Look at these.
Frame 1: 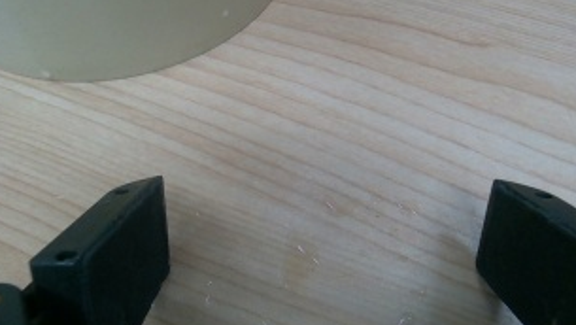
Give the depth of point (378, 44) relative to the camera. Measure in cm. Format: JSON {"answer_cm": 14.1}
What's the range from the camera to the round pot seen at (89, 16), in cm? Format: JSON {"answer_cm": 11.0}
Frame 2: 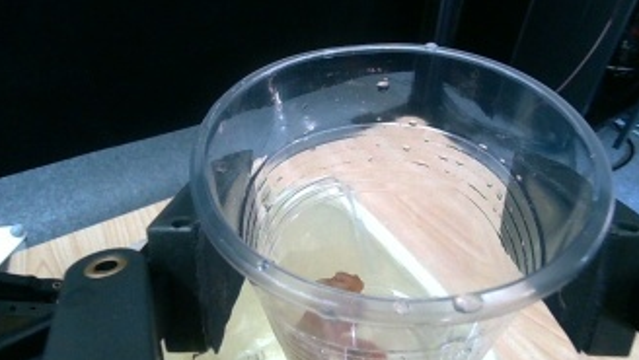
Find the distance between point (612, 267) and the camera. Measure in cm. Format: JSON {"answer_cm": 7.0}
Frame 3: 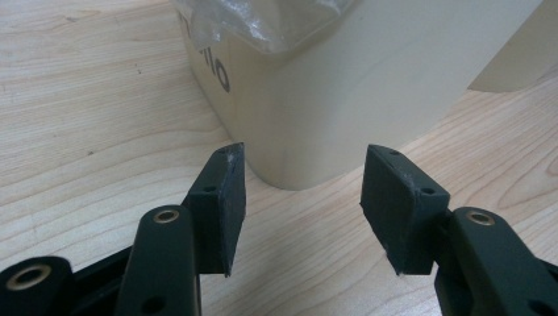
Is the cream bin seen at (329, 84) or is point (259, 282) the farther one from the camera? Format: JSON {"answer": "point (259, 282)"}
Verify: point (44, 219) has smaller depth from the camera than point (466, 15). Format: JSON {"answer": false}
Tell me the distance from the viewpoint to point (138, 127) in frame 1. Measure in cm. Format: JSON {"answer_cm": 12.2}
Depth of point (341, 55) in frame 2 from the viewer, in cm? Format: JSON {"answer_cm": 11.6}
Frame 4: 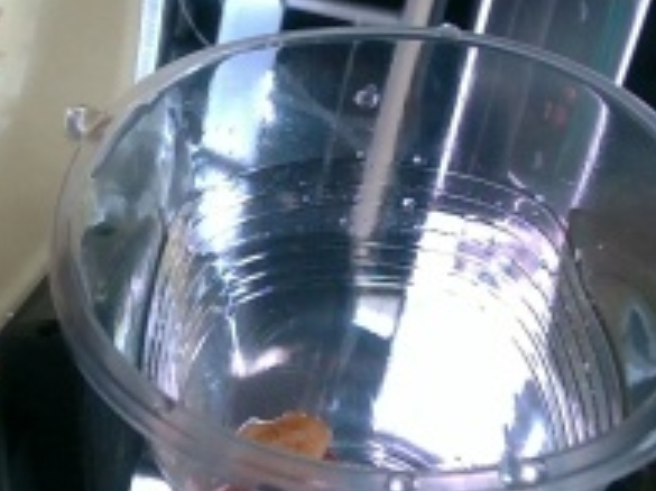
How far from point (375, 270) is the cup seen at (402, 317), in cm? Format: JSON {"answer_cm": 1.1}
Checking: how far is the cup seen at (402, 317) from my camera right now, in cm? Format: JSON {"answer_cm": 14.3}
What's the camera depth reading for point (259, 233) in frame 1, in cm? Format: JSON {"answer_cm": 10.5}
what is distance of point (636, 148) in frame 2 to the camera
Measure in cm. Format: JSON {"answer_cm": 156.6}
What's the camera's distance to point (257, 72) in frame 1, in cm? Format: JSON {"answer_cm": 13.4}
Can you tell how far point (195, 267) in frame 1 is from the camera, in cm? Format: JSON {"answer_cm": 10.0}
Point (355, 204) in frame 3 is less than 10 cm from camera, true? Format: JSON {"answer": false}
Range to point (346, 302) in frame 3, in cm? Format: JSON {"answer_cm": 12.2}
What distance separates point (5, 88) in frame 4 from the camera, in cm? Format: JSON {"answer_cm": 15.3}
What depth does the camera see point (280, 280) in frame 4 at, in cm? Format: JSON {"answer_cm": 13.5}
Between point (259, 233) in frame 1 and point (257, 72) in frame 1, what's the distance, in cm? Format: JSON {"answer_cm": 5.5}
